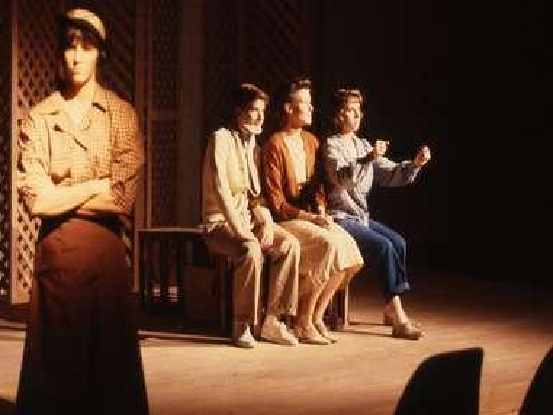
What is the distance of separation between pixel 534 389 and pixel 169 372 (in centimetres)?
237

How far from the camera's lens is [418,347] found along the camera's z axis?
6.75 metres

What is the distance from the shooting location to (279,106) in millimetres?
6889

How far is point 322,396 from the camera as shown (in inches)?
227

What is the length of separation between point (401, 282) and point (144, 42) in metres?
2.45

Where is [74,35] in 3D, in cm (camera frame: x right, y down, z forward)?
(-66, -56, 460)

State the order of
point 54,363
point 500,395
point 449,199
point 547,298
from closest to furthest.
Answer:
1. point 54,363
2. point 500,395
3. point 547,298
4. point 449,199

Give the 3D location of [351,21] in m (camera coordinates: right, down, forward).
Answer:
(0.55, -1.35, 10.29)

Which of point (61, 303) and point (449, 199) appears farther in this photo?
point (449, 199)

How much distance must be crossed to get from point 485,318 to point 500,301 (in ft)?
1.98

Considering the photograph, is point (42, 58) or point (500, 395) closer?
point (500, 395)

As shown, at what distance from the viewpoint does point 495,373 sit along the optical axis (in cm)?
626

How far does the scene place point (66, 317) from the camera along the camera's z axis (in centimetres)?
454

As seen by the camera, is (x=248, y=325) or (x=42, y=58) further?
(x=42, y=58)

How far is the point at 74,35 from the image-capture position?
181 inches

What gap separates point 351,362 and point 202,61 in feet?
13.4

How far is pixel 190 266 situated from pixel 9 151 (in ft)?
4.94

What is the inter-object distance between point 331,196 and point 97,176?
2518 mm

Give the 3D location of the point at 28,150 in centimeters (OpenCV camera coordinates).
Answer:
(-82, -19, 465)

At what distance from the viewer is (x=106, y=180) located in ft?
15.2

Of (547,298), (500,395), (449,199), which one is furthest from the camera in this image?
(449,199)

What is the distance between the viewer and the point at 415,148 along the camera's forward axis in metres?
9.99

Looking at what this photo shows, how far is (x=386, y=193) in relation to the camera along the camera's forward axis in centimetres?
1028
